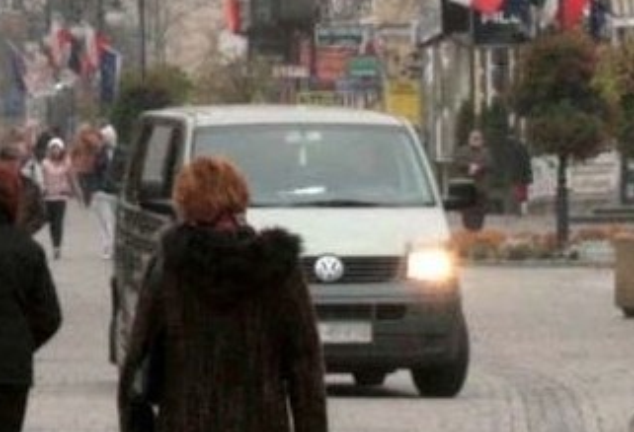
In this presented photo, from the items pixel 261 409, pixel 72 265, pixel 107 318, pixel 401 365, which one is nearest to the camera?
pixel 261 409

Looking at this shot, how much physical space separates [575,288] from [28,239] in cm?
2977

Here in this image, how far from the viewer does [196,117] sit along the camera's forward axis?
29.0 meters

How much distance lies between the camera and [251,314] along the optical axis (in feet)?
40.1

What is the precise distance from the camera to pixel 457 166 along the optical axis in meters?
67.8

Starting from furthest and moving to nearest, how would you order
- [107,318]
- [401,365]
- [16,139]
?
[107,318]
[16,139]
[401,365]

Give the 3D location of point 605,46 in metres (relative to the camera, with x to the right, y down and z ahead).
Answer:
(4.01, -2.36, 60.54)

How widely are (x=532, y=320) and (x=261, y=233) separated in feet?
90.3

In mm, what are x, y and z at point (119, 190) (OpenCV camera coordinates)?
(-1443, -188, 31821)

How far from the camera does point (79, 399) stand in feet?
93.0

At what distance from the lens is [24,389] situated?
16.4 m

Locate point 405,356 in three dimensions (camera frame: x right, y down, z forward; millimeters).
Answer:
(569, 897, 27858)

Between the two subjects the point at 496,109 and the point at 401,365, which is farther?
the point at 496,109

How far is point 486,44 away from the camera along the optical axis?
7373 cm

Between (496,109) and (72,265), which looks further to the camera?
(496,109)

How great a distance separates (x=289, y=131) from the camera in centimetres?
2872

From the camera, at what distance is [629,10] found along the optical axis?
238ft

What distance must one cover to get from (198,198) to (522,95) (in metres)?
46.0

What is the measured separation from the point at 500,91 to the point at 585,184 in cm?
480

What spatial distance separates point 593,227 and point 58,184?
347 inches

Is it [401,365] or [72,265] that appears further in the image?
[72,265]

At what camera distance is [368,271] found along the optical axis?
27749mm

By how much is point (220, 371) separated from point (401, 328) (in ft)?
51.1
